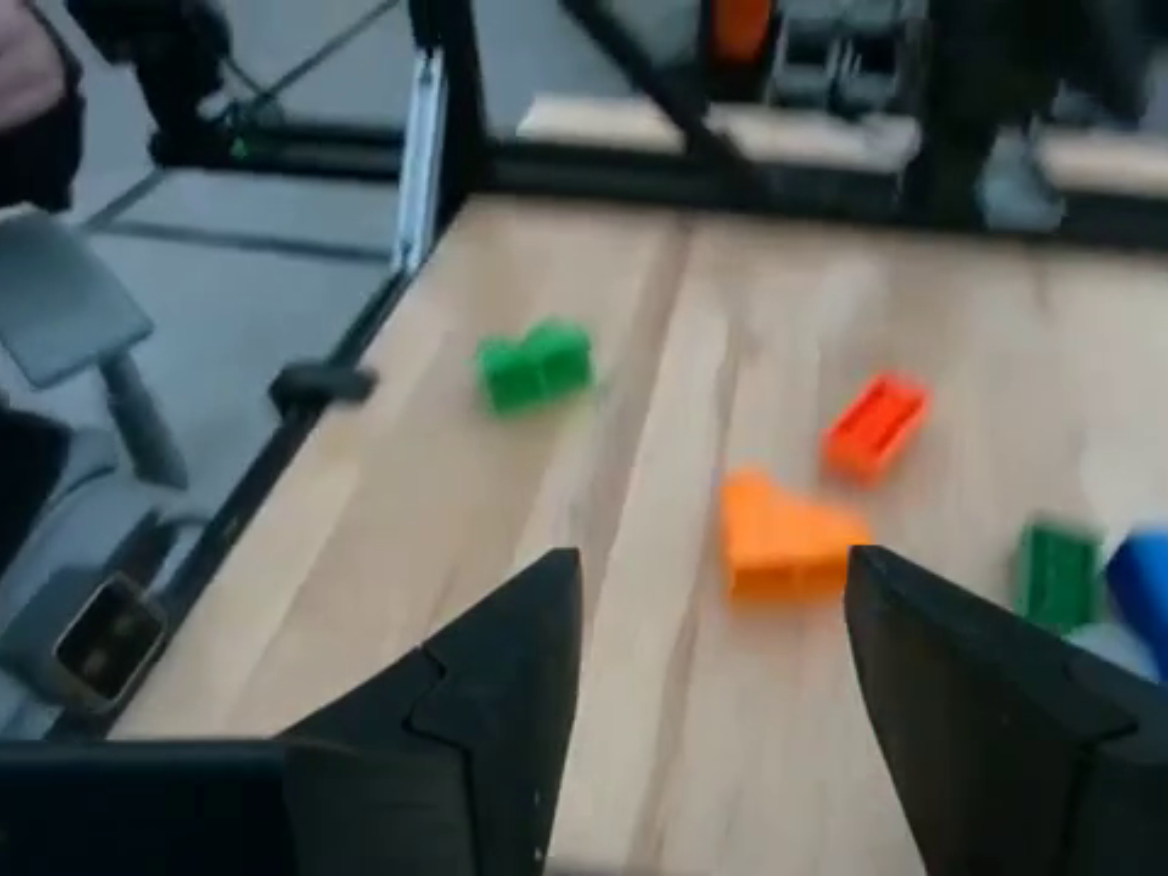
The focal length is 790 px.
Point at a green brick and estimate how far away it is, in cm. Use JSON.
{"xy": [1057, 585], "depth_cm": 34.1}
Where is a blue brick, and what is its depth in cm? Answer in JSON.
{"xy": [1154, 585], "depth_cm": 33.3}
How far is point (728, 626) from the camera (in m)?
0.353
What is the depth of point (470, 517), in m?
0.398
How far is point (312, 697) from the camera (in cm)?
33.1
